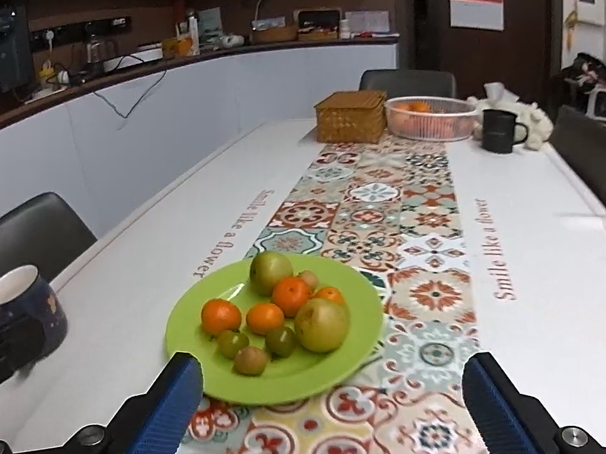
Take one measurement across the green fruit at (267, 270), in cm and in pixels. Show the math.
Actual size ≈ 4.8 cm
Edge pixels: (251, 285), (285, 255)
Size in the image = √((285 − 251)² + (285 − 255)²) = 45 px
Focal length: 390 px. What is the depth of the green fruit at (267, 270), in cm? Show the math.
Distance from the camera = focal length × actual size ÷ size in the image = 390 × 4.8 ÷ 45 = 41.6 cm
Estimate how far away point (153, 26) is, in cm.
174.6
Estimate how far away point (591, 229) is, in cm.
52.0
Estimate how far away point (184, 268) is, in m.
0.490
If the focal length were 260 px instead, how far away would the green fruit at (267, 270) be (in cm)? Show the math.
Distance from the camera = focal length × actual size ÷ size in the image = 260 × 4.8 ÷ 45 = 27.7 cm
